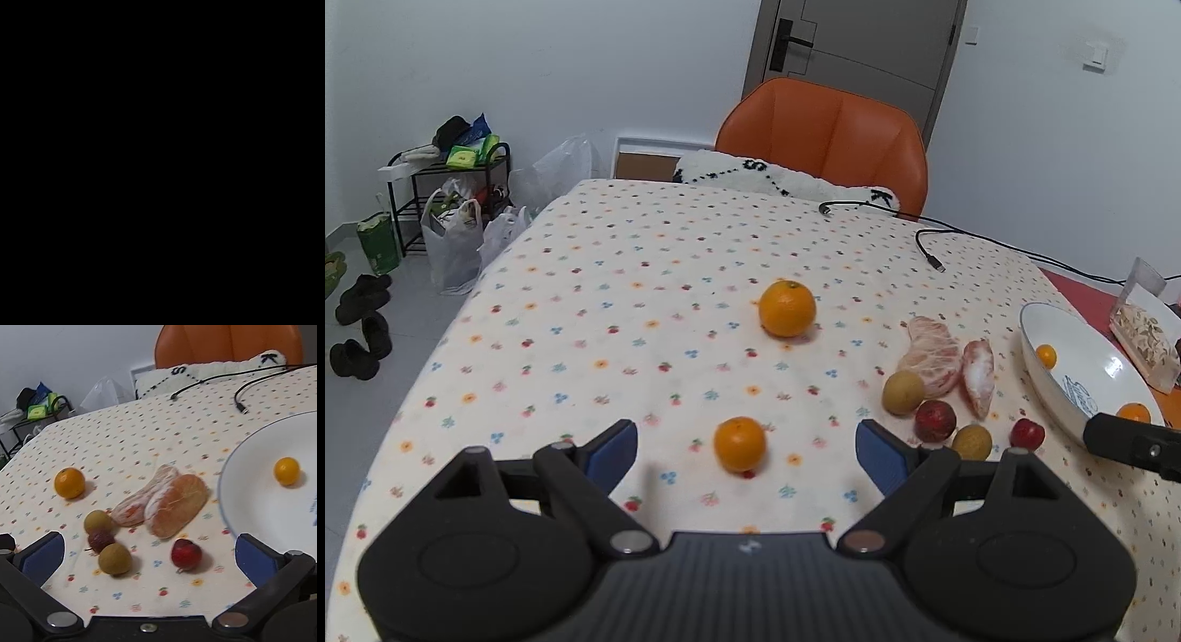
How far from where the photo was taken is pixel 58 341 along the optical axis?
168.0cm

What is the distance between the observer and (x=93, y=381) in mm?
1825

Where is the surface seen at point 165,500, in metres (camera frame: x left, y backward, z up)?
(-0.006, -0.250, -0.015)

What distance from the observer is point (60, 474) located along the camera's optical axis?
0.34m

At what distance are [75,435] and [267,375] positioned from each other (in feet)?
1.21

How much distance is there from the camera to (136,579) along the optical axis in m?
0.23

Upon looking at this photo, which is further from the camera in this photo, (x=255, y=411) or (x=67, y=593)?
(x=255, y=411)

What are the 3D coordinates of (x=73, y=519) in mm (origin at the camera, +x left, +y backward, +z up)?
(95, -315, -41)

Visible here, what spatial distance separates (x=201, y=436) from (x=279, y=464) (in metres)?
0.15

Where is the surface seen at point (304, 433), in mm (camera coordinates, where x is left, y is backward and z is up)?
(-147, -264, 48)

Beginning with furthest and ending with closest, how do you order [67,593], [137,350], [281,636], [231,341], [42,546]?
[137,350] → [231,341] → [67,593] → [42,546] → [281,636]

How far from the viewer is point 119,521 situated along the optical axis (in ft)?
0.90

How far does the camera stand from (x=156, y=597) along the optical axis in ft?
0.68

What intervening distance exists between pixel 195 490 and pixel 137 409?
0.30 m

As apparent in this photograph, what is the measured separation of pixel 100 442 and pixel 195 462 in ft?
0.61

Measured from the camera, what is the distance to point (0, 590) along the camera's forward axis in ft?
0.23

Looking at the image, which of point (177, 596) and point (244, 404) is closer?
point (177, 596)

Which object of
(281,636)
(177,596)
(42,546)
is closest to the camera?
(281,636)

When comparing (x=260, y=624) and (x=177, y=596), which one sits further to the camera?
(x=177, y=596)

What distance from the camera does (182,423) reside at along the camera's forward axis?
1.389ft

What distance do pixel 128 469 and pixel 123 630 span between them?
0.32 metres

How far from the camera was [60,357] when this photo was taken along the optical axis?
1.75 meters

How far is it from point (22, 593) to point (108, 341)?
1838 millimetres
